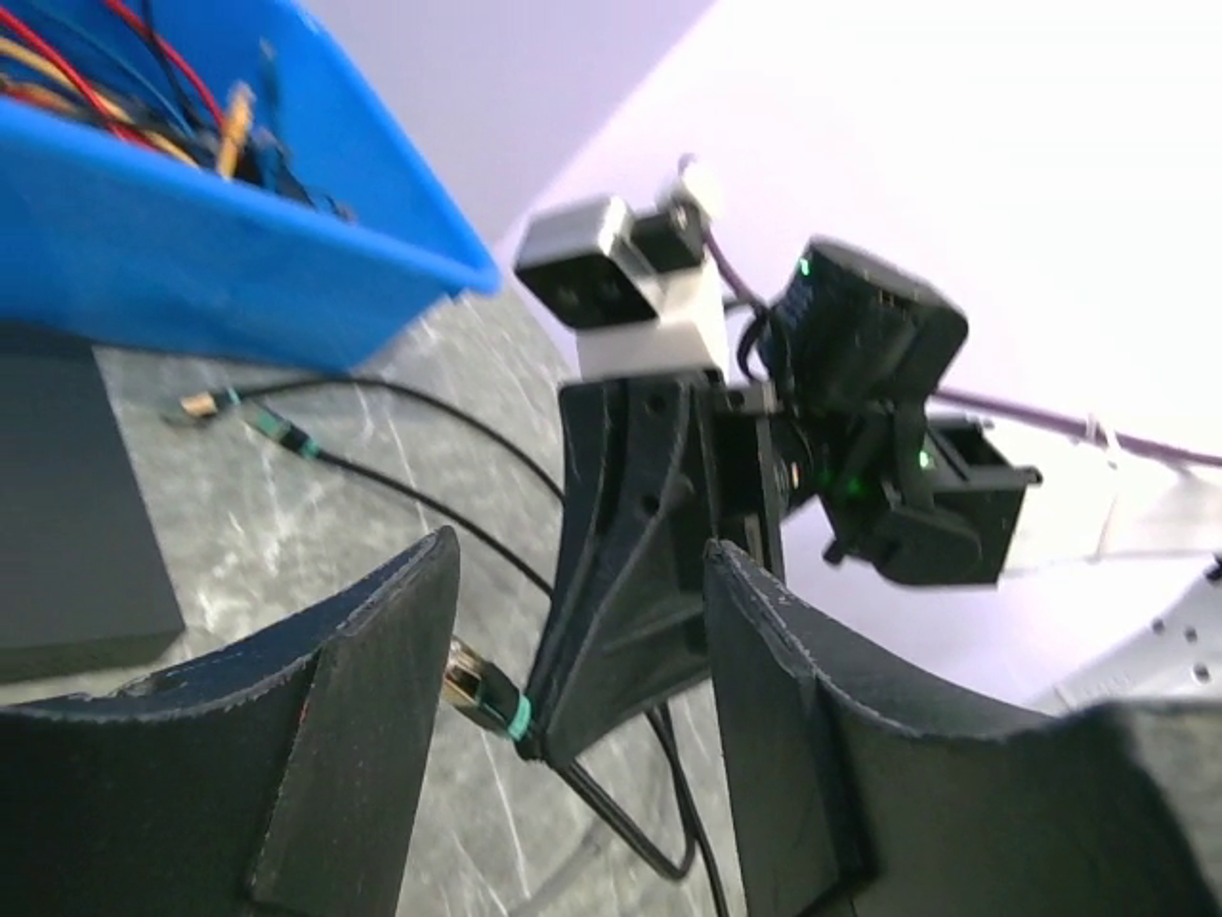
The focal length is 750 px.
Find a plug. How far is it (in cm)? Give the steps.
Location: (478, 692)
Edge pixels: (466, 718), (500, 671)
Size in pixels = √((500 − 466)² + (718 − 671)²) = 58 px
True size ≈ 1.4 cm
Distance = focal length × true size / size in pixels = 750 × 1.4 / 58 = 18.1 cm
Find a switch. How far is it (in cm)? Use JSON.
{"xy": [67, 516], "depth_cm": 27.9}
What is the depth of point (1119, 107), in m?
0.666
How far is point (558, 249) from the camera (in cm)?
24.4
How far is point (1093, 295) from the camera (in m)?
0.682
